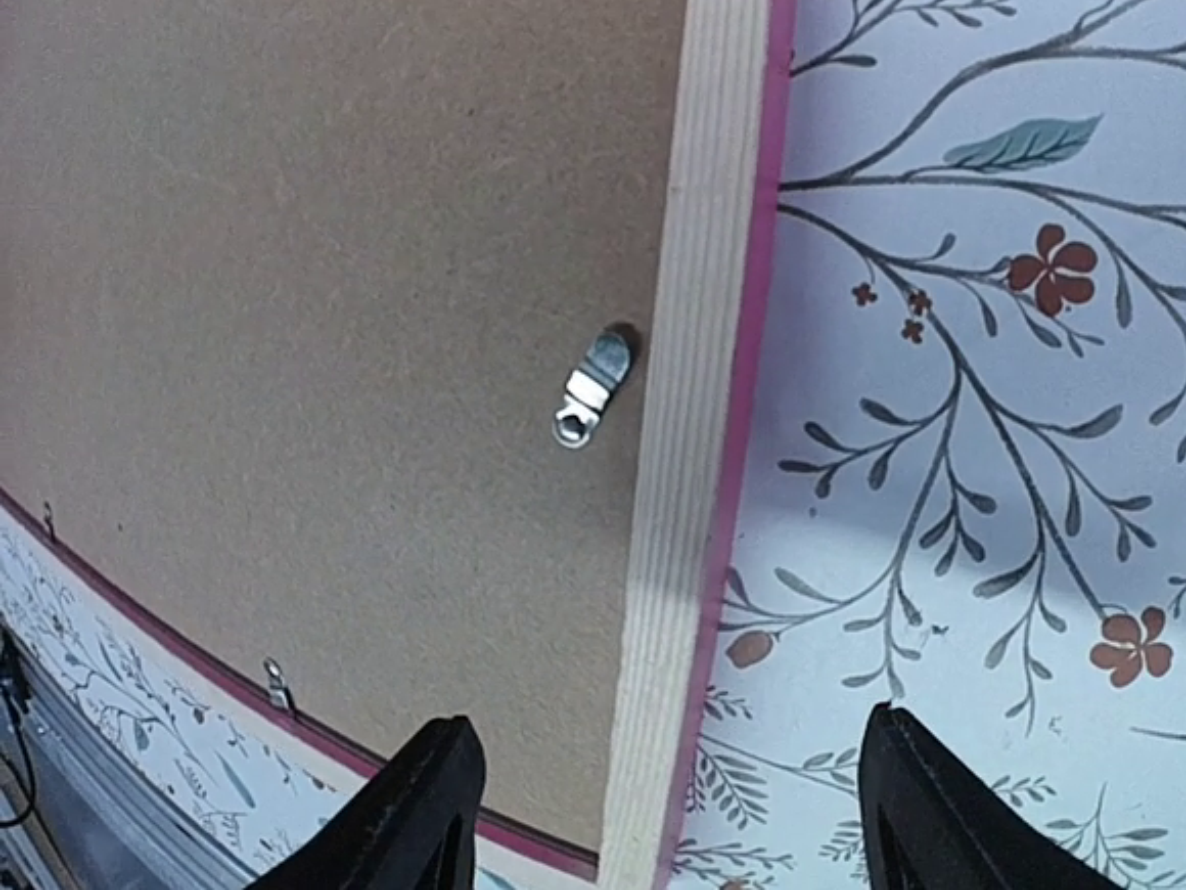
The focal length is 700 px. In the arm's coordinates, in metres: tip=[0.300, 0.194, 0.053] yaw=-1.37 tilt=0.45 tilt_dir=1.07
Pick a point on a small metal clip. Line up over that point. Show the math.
Small metal clip: pixel (594, 383)
Spot straight below the gripper: (745, 618)
Gap right in the picture ≈ -0.030 m
Gap up in the picture ≈ 0.048 m
Picture right, in the arm's axes = (cos(yaw), sin(yaw)) = (cos(-1.37), sin(-1.37)) = (0.199, -0.980)
Picture up, in the arm's axes = (-sin(yaw), cos(yaw)) = (0.980, 0.199)
Move = gap right · picture right + gap up · picture up = -0.030 · (0.199, -0.980) + 0.048 · (0.980, 0.199) = (0.041, 0.039) m
Target = tip + move = (0.300, 0.194) + (0.041, 0.039) = (0.341, 0.233) m
Length of the move = √(0.041² + 0.039²) = 0.057 m
Lined up to begin with (within 0.02 m)? 0.057 ≥ 0.02, so no
